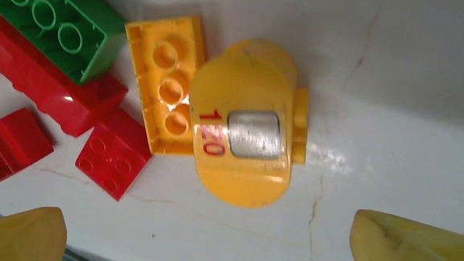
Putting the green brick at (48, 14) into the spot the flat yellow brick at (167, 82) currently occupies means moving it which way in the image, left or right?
right
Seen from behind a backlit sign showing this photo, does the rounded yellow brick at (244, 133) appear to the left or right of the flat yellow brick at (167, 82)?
left
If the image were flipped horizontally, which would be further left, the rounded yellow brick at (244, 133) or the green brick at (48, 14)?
the rounded yellow brick
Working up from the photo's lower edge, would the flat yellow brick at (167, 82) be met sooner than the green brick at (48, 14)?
yes
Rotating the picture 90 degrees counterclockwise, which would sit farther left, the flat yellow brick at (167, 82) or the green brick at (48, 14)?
the green brick
